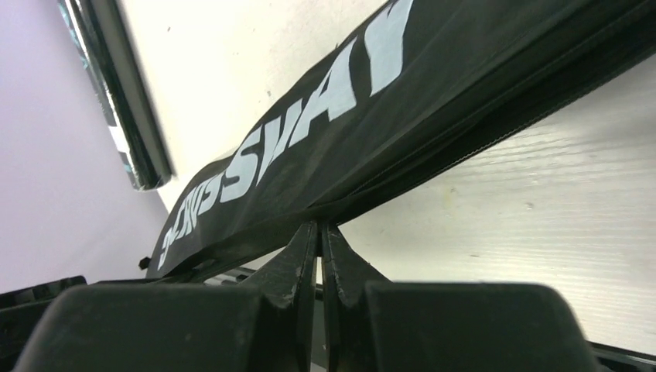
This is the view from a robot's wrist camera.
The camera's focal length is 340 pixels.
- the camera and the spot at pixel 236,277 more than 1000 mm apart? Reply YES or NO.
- NO.
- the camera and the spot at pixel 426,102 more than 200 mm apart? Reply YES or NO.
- NO.
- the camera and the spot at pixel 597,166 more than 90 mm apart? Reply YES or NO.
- YES.
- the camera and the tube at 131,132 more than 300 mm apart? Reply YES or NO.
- YES.
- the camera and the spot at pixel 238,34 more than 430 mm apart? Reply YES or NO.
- NO.
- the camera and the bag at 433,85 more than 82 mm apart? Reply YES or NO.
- YES.
